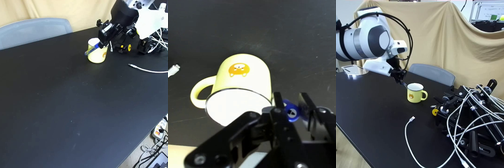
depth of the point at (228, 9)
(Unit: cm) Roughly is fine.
23
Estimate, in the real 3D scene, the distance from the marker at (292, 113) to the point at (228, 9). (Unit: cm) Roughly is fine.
16
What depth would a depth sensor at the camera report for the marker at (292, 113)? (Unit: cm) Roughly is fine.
16
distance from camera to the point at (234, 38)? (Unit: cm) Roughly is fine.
26
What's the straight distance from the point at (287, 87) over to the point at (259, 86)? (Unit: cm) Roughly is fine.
12
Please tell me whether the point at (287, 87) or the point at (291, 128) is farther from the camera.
point at (287, 87)
